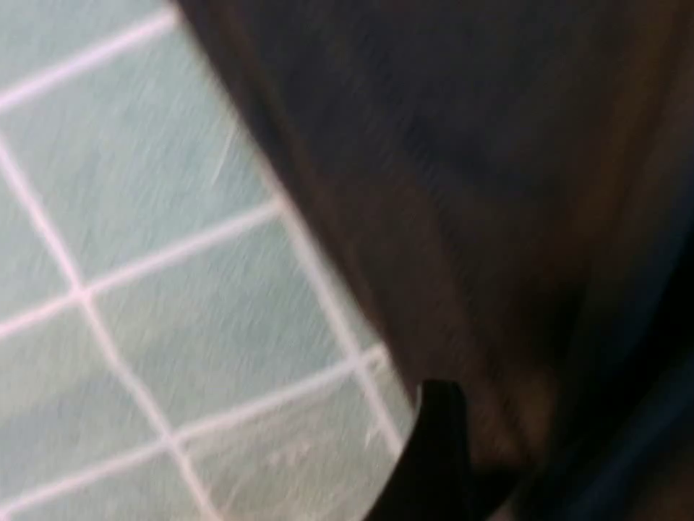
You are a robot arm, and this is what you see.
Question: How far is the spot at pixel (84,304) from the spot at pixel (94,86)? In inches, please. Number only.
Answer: 2

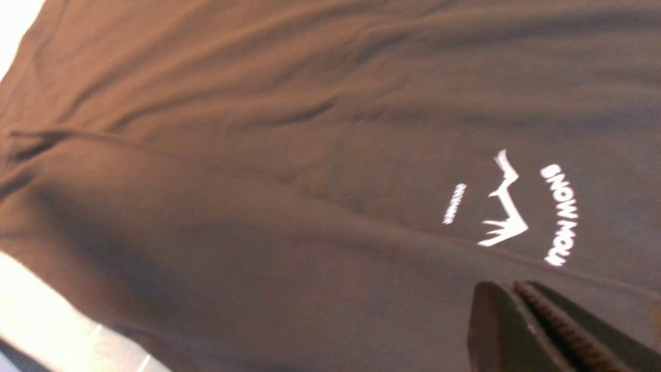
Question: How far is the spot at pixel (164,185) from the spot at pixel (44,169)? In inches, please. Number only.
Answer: 5

